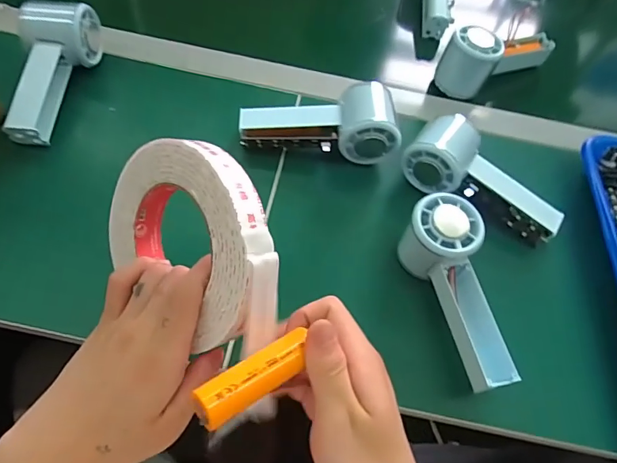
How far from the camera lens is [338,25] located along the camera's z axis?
3.774 feet

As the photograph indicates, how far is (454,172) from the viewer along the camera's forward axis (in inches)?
15.48

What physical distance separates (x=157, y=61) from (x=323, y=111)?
200mm

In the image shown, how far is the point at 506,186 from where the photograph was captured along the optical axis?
41.8 centimetres

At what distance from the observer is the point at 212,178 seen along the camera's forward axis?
0.818 feet

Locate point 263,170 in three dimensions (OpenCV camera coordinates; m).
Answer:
(-0.043, -0.059, 0.425)

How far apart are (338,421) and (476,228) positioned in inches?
7.72

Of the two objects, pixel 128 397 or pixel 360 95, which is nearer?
pixel 128 397

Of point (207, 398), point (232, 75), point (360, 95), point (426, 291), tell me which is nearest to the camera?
point (207, 398)

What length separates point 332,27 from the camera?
1156 millimetres

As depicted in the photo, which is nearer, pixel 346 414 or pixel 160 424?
pixel 346 414

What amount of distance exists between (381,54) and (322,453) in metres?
1.109

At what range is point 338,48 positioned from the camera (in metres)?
1.178

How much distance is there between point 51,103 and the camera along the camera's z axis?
416 millimetres

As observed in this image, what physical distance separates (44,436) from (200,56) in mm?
399

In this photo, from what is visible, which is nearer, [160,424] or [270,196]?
[160,424]

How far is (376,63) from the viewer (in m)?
1.171

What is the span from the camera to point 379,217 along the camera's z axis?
1.376 feet

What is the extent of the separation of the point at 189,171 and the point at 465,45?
0.348 meters

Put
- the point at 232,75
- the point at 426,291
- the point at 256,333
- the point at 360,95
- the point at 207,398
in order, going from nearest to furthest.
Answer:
the point at 207,398 < the point at 256,333 < the point at 426,291 < the point at 360,95 < the point at 232,75

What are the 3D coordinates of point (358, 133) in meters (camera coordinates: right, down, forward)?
(0.047, -0.090, 0.409)

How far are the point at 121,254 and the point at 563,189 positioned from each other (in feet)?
1.379

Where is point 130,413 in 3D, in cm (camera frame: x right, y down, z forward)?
(-10.1, 10.4, 25.1)
